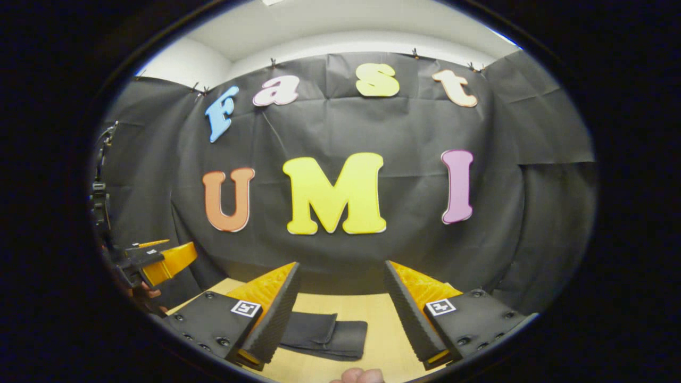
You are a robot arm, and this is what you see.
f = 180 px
<question>Any idea how far pixel [397, 96] is from pixel [391, 99]?
A: 10 cm
B: 5 cm</question>
<answer>B</answer>
<question>Give me the depth of pixel [237, 156].
A: 134 cm
B: 67 cm</question>
<answer>B</answer>
<question>Give the 3D distance separating pixel [362, 180] and pixel [237, 156].
A: 156 cm
B: 58 cm
C: 35 cm
D: 95 cm</question>
<answer>B</answer>
<question>Estimate the camera's range to pixel [397, 177].
A: 61 cm
B: 158 cm
C: 98 cm</question>
<answer>A</answer>
<question>How far away does pixel [222, 225] sit from the point where this was shot?
A: 68 cm
B: 45 cm</question>
<answer>A</answer>
